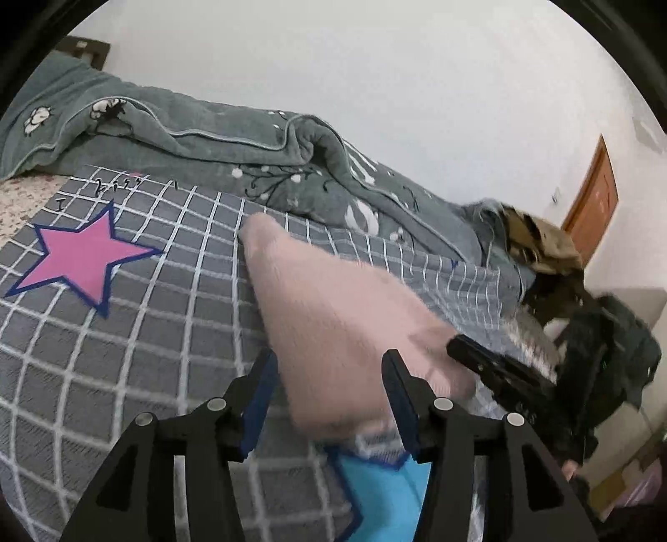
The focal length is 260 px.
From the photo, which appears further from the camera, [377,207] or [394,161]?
[394,161]

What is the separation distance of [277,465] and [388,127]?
0.95 metres

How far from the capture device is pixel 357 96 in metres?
0.67

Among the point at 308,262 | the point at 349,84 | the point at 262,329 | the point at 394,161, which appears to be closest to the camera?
the point at 262,329

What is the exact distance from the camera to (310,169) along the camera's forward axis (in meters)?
0.47

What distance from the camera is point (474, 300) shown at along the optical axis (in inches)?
24.60

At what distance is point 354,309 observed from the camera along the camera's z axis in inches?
8.45

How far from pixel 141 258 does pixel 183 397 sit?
157 mm

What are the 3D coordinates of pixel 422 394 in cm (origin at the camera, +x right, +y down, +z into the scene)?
(3.3, 3.8, 8.3)

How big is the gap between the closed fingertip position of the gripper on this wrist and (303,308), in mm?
64

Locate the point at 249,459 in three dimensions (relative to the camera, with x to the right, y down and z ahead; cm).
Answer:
(-4.9, 10.3, 12.6)

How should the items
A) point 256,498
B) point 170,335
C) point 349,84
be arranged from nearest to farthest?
point 256,498 < point 170,335 < point 349,84

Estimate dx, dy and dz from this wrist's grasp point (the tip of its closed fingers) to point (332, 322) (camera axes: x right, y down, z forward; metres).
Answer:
(0.002, -0.012, 0.049)

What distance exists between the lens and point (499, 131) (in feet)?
2.58

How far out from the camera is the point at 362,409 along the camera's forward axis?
0.450 ft

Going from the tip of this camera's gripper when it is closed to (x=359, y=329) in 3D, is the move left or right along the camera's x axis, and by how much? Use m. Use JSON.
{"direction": "right", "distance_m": 0.022}

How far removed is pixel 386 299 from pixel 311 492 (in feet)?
0.65

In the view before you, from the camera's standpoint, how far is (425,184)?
0.88 metres

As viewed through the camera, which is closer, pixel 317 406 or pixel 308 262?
pixel 317 406

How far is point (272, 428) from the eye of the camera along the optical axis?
0.15 metres

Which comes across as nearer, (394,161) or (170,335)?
(170,335)

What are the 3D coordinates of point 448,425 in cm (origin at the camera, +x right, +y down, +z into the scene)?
(3.6, 4.1, 6.4)

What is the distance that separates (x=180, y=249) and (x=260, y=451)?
0.748 feet

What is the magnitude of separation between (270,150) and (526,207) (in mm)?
1340

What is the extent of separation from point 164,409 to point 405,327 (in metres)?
0.21

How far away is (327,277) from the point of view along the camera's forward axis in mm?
249

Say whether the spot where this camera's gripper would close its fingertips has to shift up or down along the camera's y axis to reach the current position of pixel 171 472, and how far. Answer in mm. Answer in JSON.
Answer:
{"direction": "down", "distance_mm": 23}
